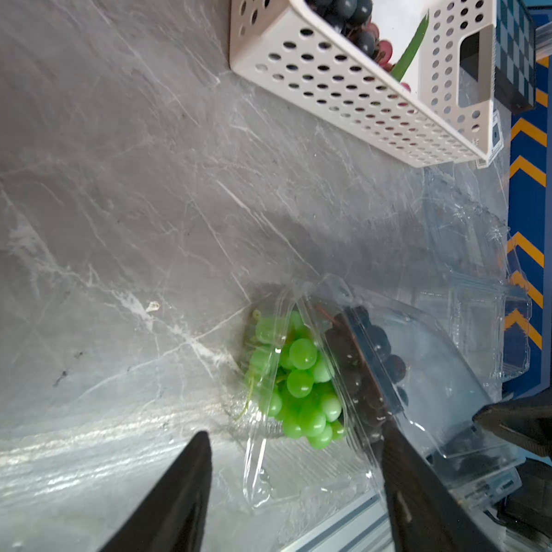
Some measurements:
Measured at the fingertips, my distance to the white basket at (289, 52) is 20.6 centimeters.
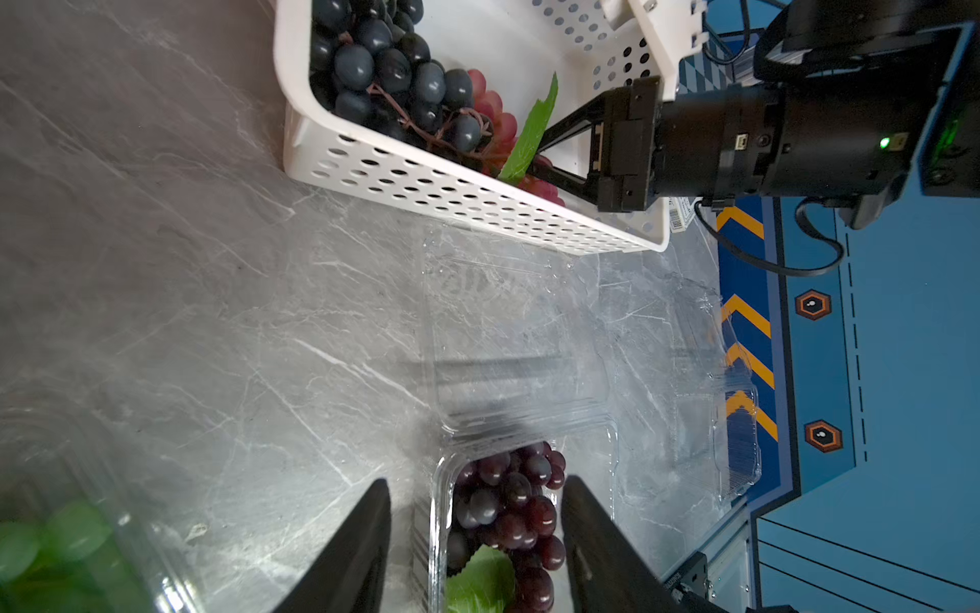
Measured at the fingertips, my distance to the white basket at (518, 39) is 34.7 centimeters.
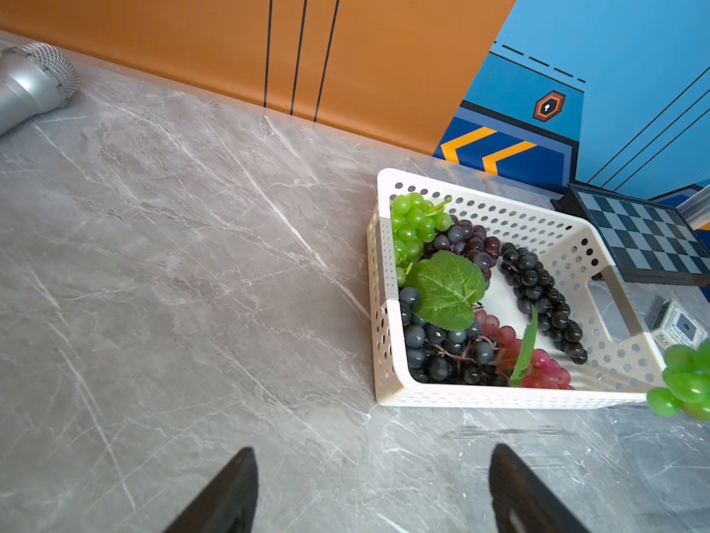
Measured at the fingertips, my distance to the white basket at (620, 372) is 37.0 centimeters.
